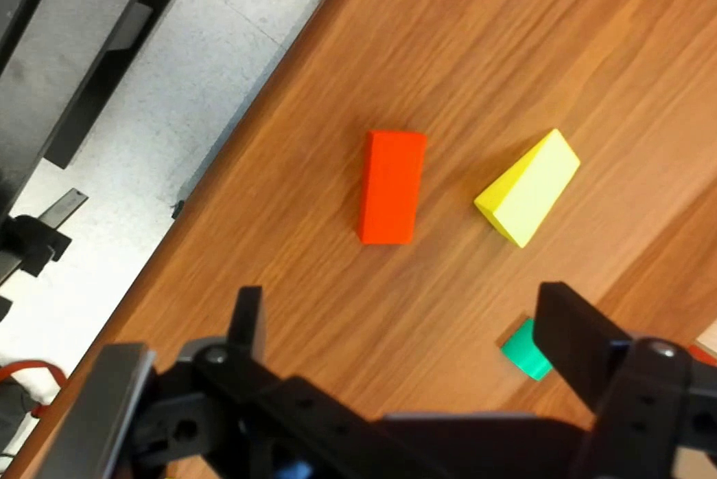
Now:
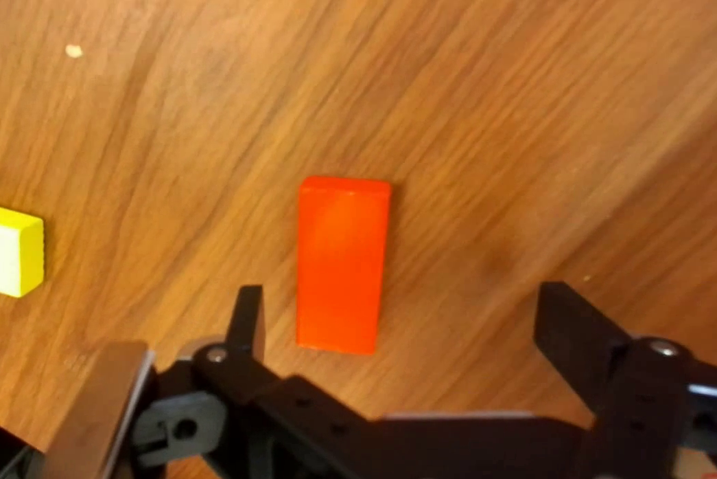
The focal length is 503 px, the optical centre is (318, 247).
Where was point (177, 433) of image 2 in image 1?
on the gripper
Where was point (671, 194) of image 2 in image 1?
hidden
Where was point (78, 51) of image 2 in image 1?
hidden
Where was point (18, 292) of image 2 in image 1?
out of view
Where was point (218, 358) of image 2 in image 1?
on the gripper
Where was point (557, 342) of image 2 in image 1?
on the gripper
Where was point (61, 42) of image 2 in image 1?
hidden
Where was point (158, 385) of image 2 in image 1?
on the gripper
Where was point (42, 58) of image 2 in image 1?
hidden
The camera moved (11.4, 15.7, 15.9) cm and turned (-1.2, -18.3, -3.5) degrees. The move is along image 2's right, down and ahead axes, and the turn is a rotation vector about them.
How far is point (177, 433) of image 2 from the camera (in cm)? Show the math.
Same point in image 1: it moves with the camera, so can't triangulate
Depth ≈ 10.7 cm
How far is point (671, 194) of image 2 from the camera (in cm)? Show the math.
Same point in image 1: hidden, so can't triangulate
Depth ≈ 15.7 cm
